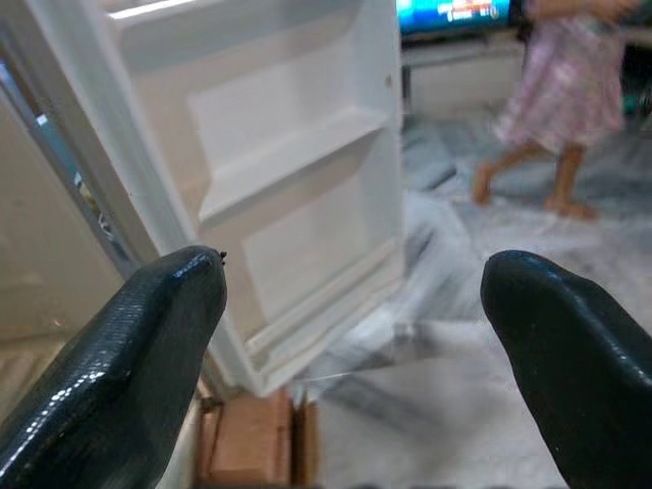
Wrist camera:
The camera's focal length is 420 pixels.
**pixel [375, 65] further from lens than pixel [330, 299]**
No

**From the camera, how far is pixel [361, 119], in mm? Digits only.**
598

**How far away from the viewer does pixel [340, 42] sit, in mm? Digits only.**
545

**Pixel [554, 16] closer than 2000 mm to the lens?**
Yes

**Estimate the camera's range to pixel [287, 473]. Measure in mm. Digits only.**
768

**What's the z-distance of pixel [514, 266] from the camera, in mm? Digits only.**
90

